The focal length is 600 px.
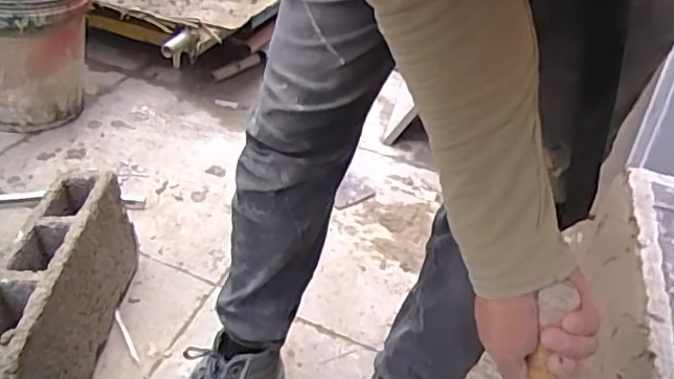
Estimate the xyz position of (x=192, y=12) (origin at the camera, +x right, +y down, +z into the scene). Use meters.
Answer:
(-0.402, -0.492, 1.601)

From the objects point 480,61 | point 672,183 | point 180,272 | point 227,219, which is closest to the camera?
point 480,61

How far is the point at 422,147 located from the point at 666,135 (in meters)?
0.627

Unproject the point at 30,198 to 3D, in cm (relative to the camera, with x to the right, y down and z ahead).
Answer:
(-64.5, 2.0, 119.8)

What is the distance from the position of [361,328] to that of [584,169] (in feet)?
1.946

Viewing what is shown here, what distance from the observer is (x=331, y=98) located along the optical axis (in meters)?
0.566

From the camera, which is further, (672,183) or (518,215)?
(672,183)

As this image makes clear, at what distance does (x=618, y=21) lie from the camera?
1.630 ft

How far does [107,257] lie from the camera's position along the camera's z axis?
36.26 inches

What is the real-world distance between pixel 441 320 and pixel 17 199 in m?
0.928

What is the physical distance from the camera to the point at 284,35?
566mm

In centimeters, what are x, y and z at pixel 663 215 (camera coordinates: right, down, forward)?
(44.3, 3.3, 88.5)

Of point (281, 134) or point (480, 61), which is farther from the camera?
point (281, 134)

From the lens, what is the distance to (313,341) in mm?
1015

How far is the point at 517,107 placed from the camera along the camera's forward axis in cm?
44.1

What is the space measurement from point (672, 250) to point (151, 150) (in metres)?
1.055

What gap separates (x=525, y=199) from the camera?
464mm

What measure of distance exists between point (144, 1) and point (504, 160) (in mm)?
1399

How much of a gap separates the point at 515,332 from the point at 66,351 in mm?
591

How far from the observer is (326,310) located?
1082mm

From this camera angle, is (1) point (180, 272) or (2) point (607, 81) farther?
(1) point (180, 272)

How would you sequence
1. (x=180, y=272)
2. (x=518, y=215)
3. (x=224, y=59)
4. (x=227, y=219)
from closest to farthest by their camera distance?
(x=518, y=215)
(x=180, y=272)
(x=227, y=219)
(x=224, y=59)

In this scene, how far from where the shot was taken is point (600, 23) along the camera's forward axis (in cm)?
49.6
